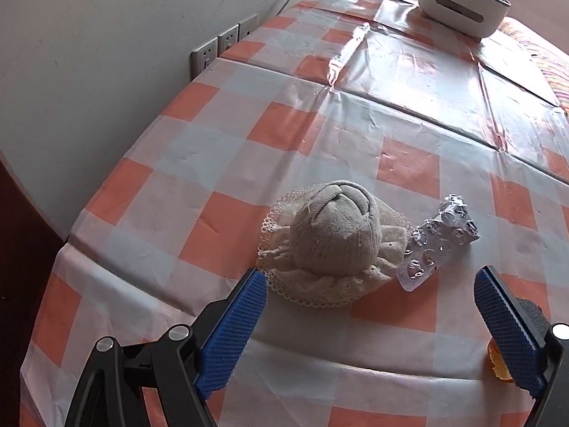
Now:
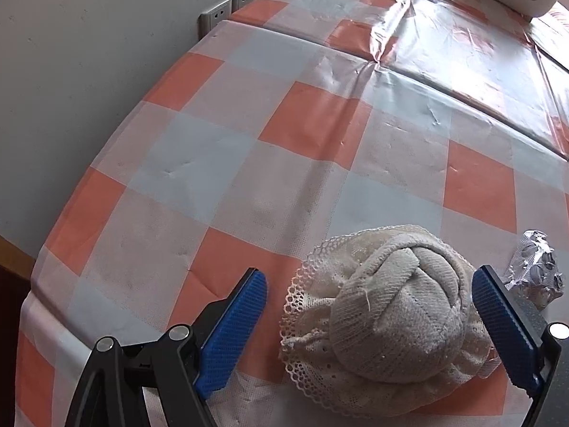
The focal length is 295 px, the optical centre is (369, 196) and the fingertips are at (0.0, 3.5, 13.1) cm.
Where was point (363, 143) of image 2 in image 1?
[318, 140]
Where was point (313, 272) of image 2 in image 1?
[280, 210]
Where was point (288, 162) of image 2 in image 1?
[266, 152]
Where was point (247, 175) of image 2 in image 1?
[238, 160]
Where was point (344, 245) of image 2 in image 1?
[301, 197]
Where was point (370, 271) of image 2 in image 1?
[311, 197]
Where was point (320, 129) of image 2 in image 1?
[289, 132]
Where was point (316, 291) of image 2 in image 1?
[282, 222]
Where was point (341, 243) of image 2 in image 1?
[300, 195]
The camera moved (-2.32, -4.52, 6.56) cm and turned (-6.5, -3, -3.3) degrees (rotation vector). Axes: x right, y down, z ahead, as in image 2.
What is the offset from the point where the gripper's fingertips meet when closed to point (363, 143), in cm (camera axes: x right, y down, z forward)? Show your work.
In image 1: (318, 140)
Lens distortion: small
Without the rotation = (318, 140) rotated by (6.5, 3, 3.3) degrees = (337, 102)
Shift in y = 102 - 143 = -41 px
Pixels from centre = 102 - 196 = -94 px
Depth = (focal length × move down - pixels from centre × move ahead) / shift = (295 × (-4.52) - (-94) × 6.56) / (-41) = (-1333.4 - (-616.64)) / (-41) = -716.76 / (-41) = 17.5 cm
Right of the camera = (x - centre x) × depth / focal length = (363 - 369) × 17.5 / 295 = -0.4 cm
Down from the camera = (y - centre y) × depth / focal length = (143 - 196) × 17.5 / 295 = -3.1 cm
From the fingertips = (right, down, depth) - fingertips = (-0.4, -3.1, 17.5) - (0.0, 3.5, 13.1) = (-0.4, -6.6, 4.4) cm
Between the fingers? no
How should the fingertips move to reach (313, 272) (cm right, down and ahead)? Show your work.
In image 1: (280, 210)
Lens distortion: small
Without the rotation = (280, 210) rotated by (6.5, 3, 3.3) degrees = (297, 172)
Shift in y = 172 - 272 = -100 px
Pixels from centre = 172 - 196 = -24 px
Depth = (focal length × move down - pixels from centre × move ahead) / shift = (295 × (-4.52) - (-24) × 6.56) / (-100) = (-1333.4 - (-157.44)) / (-100) = -1175.96 / (-100) = 11.8 cm
Right of the camera = (x - centre x) × depth / focal length = (313 - 369) × 11.8 / 295 = -2.2 cm
Down from the camera = (y - centre y) × depth / focal length = (272 - 196) × 11.8 / 295 = 3.0 cm
From the fingertips = (right, down, depth) - fingertips = (-2.2, 3.0, 11.8) - (0.0, 3.5, 13.1) = (-2.2, -0.5, -1.3) cm
Between the fingers? maybe
